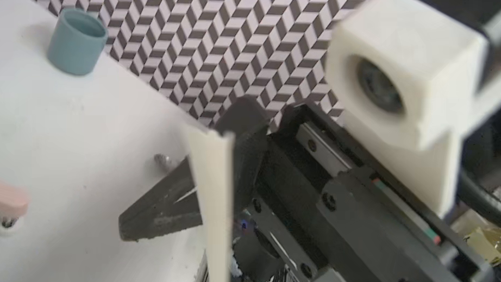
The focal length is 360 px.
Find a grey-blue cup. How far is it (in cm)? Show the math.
Pixel: (79, 37)
Endpoints: (67, 73), (87, 13)
Apparent size = √((87 - 67)² + (73 - 13)²) = 63 px
Real size ≈ 9.8 cm
Distance = focal length × real size / apparent size = 360 × 9.8 / 63 = 56.0 cm
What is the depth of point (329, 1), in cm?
62.1
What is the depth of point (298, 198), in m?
0.18
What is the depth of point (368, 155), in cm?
15.7
